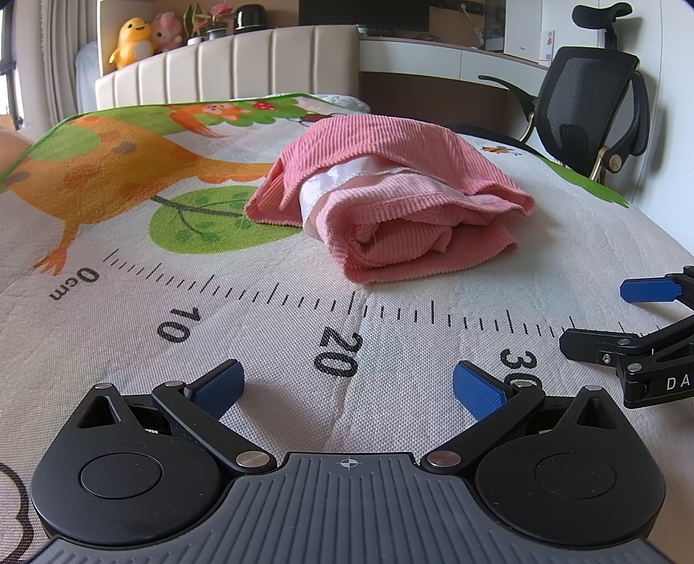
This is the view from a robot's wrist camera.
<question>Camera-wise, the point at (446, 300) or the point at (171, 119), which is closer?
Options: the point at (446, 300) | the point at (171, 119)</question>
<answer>the point at (446, 300)</answer>
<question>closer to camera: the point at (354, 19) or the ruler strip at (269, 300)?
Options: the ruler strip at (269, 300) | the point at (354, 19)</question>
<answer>the ruler strip at (269, 300)</answer>
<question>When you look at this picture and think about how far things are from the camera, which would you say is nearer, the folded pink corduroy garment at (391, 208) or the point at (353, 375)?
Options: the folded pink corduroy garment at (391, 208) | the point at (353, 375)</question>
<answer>the point at (353, 375)</answer>
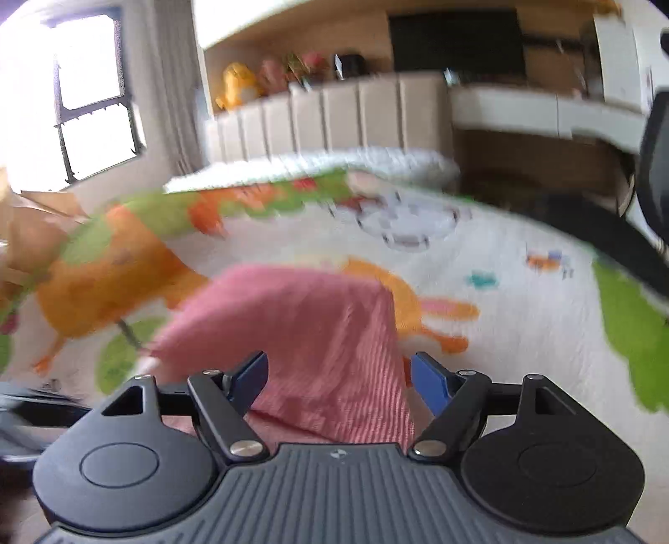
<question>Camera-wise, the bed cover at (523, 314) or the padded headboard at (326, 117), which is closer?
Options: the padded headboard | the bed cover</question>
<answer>the bed cover</answer>
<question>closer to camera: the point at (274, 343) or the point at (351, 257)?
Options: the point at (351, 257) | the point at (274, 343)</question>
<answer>the point at (274, 343)</answer>
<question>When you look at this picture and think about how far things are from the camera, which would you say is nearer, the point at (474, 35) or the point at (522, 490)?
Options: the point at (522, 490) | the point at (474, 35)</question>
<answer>the point at (522, 490)</answer>
